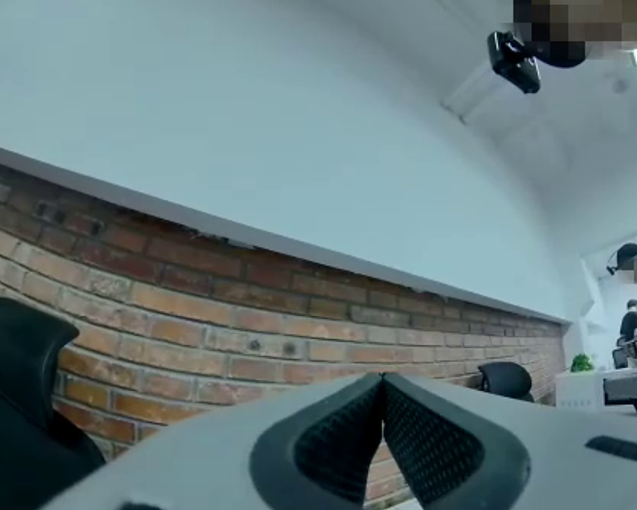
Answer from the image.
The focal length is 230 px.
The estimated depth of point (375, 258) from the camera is 57.9 centimeters.
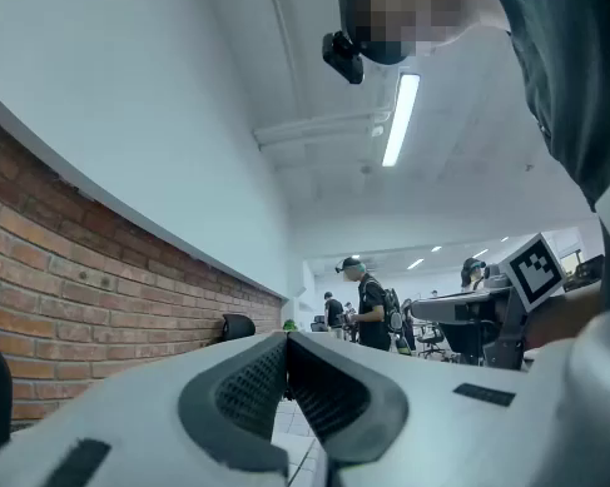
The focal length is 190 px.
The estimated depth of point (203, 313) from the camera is 95.3 centimeters.
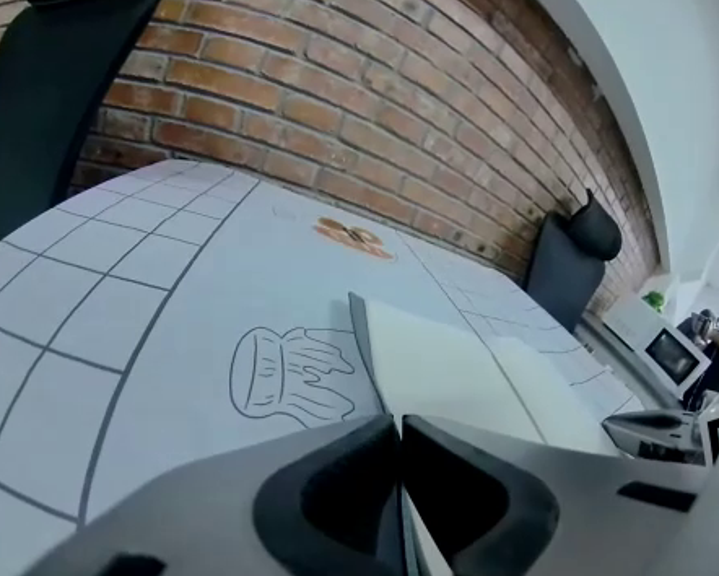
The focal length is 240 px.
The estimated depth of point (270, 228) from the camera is 29.1 centimeters.
